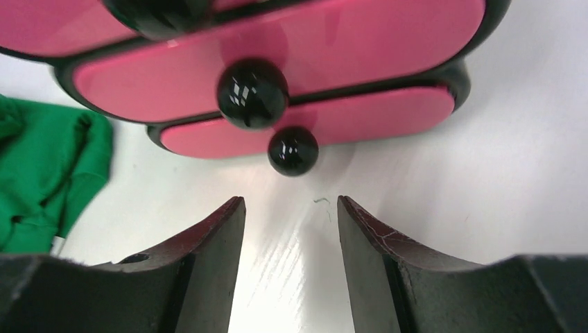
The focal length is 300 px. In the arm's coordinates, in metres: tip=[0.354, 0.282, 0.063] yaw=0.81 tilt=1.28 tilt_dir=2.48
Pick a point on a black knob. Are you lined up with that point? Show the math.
Black knob: pixel (292, 149)
Spot straight below the gripper: (312, 220)
Offset right in the image: about 0.001 m
Offset up in the image: about 0.029 m
Image right, in the arm's axes = (cos(yaw), sin(yaw)) = (cos(0.81), sin(0.81)) = (0.689, 0.724)
Image up, in the arm's axes = (-sin(yaw), cos(yaw)) = (-0.724, 0.689)
Move = offset right * image right + offset up * image up = 0.001 * (0.689, 0.724) + 0.029 * (-0.724, 0.689) = (-0.020, 0.021) m
Target = tip + move = (0.354, 0.282) + (-0.020, 0.021) = (0.334, 0.303) m
Length of the move = sqrt((-0.020)^2 + 0.021^2) = 0.029 m
Lined up (within 0.02 m)? 0.029 >= 0.02, so no
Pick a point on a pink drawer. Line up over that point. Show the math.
Pink drawer: pixel (396, 112)
Spot straight below the gripper: (312, 220)
Offset right in the image: about 0.057 m
Offset up in the image: about 0.046 m
Image right, in the arm's axes = (cos(yaw), sin(yaw)) = (cos(0.81), sin(0.81)) = (0.689, 0.724)
Image up, in the arm's axes = (-sin(yaw), cos(yaw)) = (-0.724, 0.689)
Move = offset right * image right + offset up * image up = 0.057 * (0.689, 0.724) + 0.046 * (-0.724, 0.689) = (0.006, 0.073) m
Target = tip + move = (0.354, 0.282) + (0.006, 0.073) = (0.360, 0.355) m
Length of the move = sqrt(0.006^2 + 0.073^2) = 0.073 m
Lined up already (within 0.02 m)? 0.073 >= 0.02, so no
